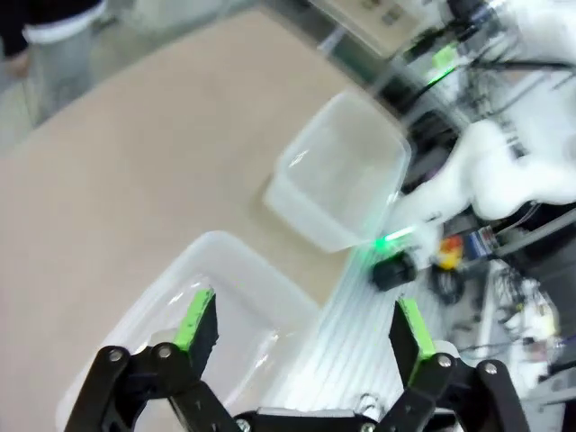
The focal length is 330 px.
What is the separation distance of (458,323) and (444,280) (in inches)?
5.84

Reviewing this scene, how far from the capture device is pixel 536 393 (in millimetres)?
711

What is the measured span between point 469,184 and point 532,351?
2.317 ft

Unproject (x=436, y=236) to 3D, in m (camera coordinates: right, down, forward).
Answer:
(0.419, 0.044, 0.854)

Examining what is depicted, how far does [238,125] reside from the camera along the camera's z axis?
2.073 feet

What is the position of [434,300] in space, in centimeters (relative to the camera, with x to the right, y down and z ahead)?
(44.7, 24.2, 91.0)

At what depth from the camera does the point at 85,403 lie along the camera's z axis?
6.8cm

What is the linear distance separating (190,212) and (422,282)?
0.719 meters

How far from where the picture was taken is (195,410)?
74 millimetres

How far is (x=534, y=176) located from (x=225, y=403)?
2.504 ft

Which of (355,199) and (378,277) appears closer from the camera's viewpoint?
(355,199)

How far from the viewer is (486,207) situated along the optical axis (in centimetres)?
62.8

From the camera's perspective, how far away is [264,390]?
1.466 ft

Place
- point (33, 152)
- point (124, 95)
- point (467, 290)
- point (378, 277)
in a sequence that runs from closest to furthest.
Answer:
point (33, 152) → point (124, 95) → point (378, 277) → point (467, 290)

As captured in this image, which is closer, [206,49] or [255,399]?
[255,399]

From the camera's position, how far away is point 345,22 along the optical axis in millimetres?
1497

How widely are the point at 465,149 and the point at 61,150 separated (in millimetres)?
848

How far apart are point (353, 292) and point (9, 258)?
721 mm

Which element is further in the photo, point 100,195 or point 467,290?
point 467,290

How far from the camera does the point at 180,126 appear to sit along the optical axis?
22.54 inches

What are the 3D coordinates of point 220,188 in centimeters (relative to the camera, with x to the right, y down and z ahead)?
(-11.8, -5.6, 55.7)

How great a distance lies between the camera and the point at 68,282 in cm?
38.5

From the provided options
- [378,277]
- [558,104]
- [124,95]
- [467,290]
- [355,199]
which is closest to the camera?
[124,95]
